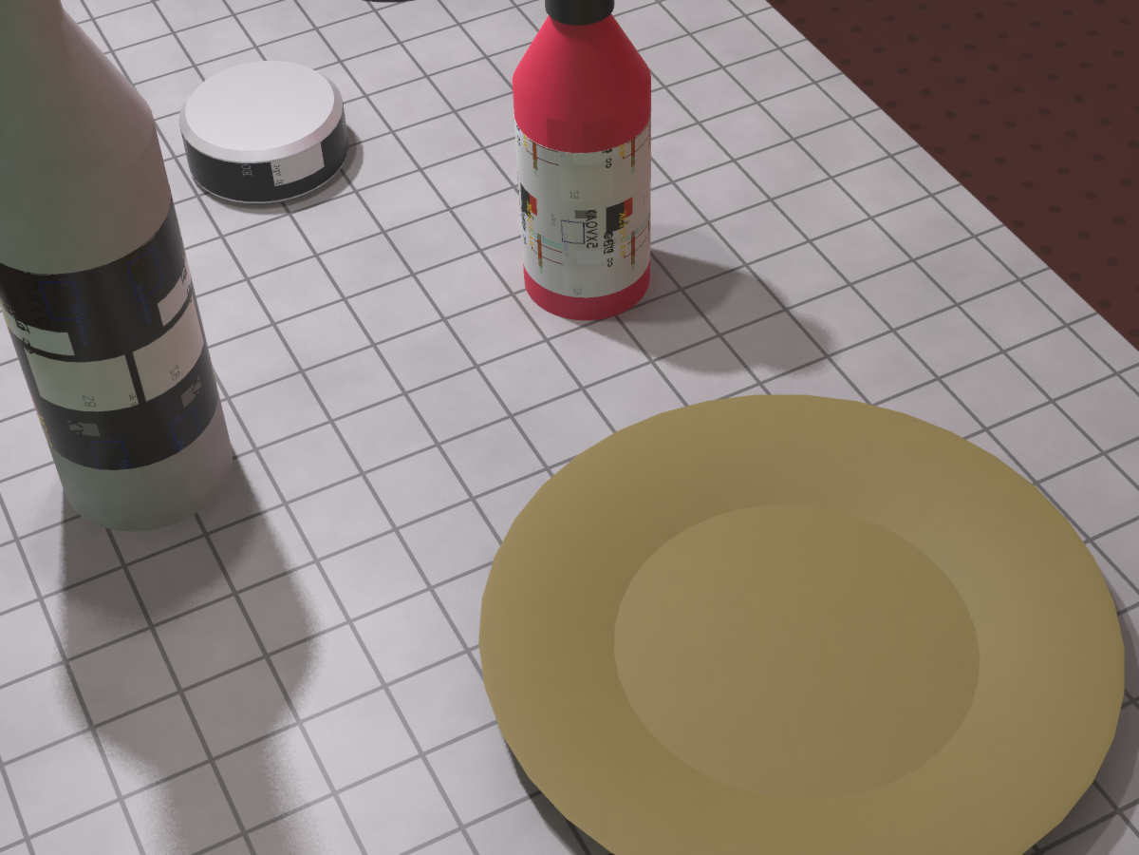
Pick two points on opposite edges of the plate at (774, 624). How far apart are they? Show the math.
Real span ≈ 25.4 cm
Endpoints: (480, 624), (1118, 624)
Span in the image = 1118 - 480 = 638 px
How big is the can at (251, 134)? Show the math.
Real span ≈ 8.3 cm
Endpoints: (184, 147), (345, 117)
Span in the image = √((345 - 184)² + (147 - 117)²) = 164 px
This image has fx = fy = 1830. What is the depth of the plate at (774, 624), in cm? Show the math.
Depth = focal length × real span / span in the image = 1830 × 25.4 / 638 = 72.9 cm
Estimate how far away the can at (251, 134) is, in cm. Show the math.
Depth = focal length × real span / span in the image = 1830 × 8.3 / 164 = 92.6 cm
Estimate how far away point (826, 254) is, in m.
0.91
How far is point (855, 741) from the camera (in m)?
0.71
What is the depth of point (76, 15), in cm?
107.0
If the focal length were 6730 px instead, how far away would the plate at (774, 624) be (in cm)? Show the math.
Depth = focal length × real span / span in the image = 6730 × 25.4 / 638 = 267.9 cm
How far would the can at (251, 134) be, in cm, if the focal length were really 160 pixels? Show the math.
Depth = focal length × real span / span in the image = 160 × 8.3 / 164 = 8.1 cm
